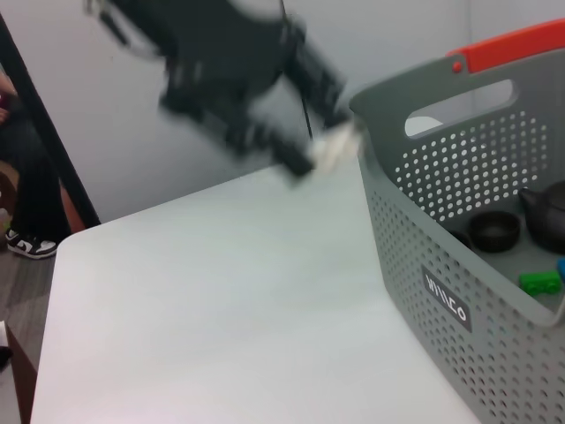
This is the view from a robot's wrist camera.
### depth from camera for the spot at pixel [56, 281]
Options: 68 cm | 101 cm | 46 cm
68 cm

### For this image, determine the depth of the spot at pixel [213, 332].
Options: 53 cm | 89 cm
53 cm

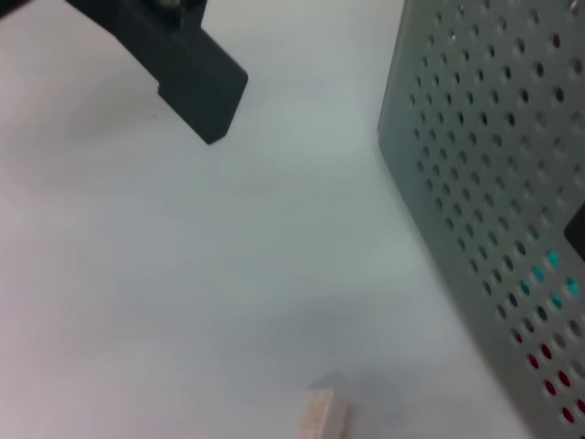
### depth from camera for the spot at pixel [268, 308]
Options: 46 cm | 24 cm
24 cm

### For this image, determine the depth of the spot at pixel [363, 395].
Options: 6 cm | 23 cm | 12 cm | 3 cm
23 cm

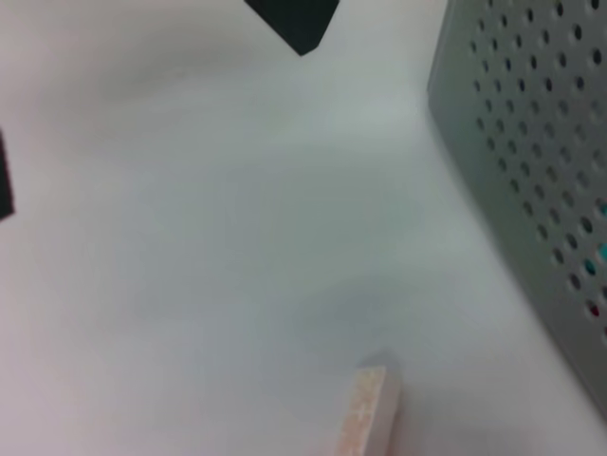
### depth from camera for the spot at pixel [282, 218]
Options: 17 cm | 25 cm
25 cm

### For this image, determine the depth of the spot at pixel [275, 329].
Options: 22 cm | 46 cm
22 cm

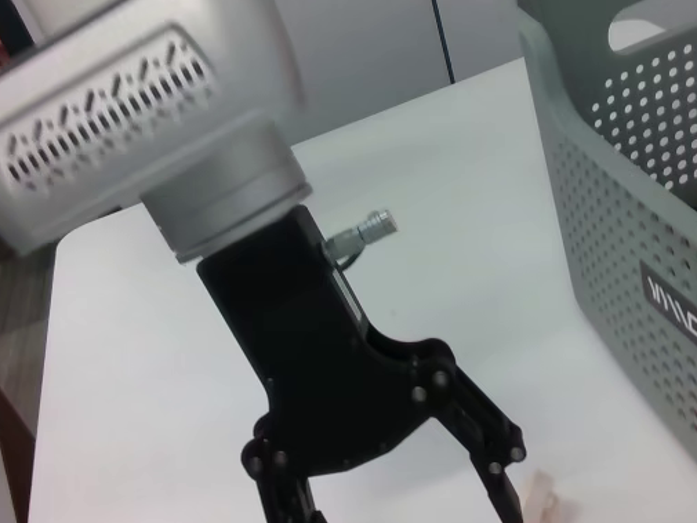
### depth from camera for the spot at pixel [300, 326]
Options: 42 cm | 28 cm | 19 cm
28 cm

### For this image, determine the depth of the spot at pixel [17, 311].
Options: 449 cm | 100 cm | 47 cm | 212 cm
212 cm

